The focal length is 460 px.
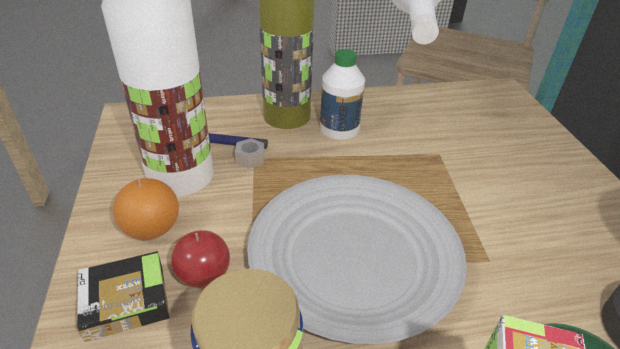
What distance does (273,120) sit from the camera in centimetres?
71.2

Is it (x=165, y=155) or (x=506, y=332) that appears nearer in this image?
(x=506, y=332)

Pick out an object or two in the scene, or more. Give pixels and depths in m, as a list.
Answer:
- bottle [342, 97]: 0.651 m
- nut [250, 158]: 0.628 m
- plate [360, 257]: 0.520 m
- box [121, 296]: 0.444 m

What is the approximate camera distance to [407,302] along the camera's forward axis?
18.56 inches

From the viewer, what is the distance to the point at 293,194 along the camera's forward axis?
570 millimetres

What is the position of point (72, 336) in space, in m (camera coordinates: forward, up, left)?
(0.440, -0.155, 0.227)

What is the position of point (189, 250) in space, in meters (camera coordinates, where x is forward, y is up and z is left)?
(0.456, -0.075, 0.119)

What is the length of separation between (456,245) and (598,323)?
0.155 m

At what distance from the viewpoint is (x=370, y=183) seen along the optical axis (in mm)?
590

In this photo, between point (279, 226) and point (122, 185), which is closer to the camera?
point (279, 226)

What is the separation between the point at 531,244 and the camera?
54.8 cm

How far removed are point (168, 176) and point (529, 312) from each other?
43.5 cm

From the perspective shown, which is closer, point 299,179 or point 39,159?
point 299,179

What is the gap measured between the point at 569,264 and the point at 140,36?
1.725 feet

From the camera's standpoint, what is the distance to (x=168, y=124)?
522 mm

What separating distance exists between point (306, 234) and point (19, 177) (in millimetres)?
1663

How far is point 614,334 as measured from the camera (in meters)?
0.446

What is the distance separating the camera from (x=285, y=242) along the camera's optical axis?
528 millimetres
